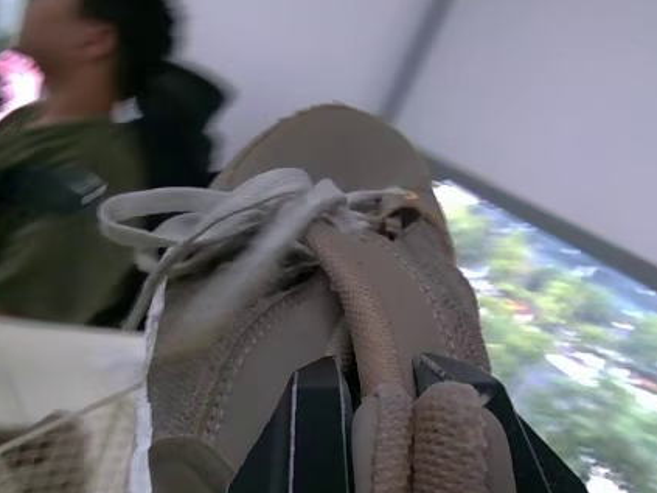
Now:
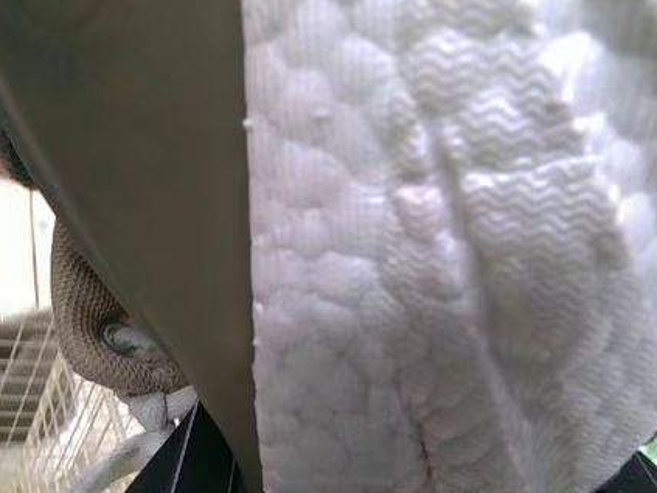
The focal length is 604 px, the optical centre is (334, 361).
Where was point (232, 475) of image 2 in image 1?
on the gripper
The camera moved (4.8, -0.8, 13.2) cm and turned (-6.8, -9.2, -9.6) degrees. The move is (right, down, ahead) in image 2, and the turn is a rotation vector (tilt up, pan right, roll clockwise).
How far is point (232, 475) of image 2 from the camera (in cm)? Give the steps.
Match in image 1: it moves with the camera, so can't triangulate
Estimated depth ≈ 6.6 cm
